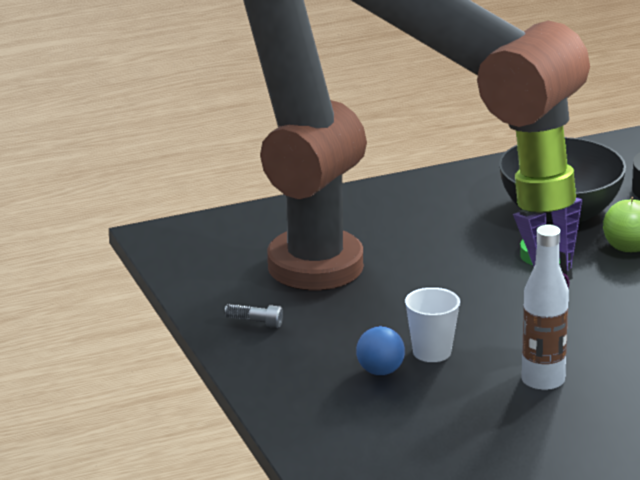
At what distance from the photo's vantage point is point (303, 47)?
139.53 inches

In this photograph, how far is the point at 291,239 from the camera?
3.67m

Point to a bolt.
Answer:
(256, 314)

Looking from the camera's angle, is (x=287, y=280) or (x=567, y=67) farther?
(x=287, y=280)

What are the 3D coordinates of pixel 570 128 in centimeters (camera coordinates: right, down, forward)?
(61.5, -27.4, 612.2)

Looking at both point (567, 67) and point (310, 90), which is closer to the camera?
point (567, 67)

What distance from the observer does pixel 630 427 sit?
3327 mm

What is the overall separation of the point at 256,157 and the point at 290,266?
2365mm

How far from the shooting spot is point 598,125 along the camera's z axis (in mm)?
6135

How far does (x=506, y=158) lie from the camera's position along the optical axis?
3.87 metres

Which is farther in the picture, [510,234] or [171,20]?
[171,20]

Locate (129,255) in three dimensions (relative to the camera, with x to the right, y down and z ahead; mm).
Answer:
(-287, 23, 3763)

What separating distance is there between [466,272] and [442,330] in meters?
0.27

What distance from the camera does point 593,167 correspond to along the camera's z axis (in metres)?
3.90

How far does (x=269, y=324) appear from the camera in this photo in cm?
355.6

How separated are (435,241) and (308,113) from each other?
34.6 centimetres

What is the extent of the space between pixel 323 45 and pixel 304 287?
9.777 feet

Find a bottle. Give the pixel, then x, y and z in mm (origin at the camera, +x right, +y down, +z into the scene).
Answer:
(545,316), at (304, 103, 3359)

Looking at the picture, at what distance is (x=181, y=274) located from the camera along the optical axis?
3709mm
